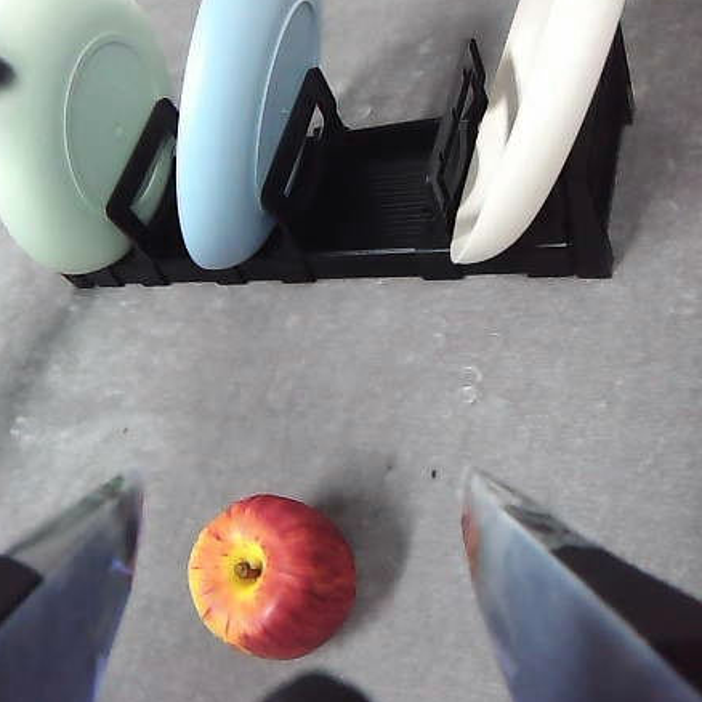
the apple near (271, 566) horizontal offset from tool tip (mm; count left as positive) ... 13
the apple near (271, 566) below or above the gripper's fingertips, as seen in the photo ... below
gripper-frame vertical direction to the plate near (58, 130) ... up
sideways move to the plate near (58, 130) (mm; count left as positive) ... 145
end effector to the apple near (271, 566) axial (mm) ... 137
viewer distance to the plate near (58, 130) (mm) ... 429
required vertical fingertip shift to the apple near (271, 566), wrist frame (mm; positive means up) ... -125
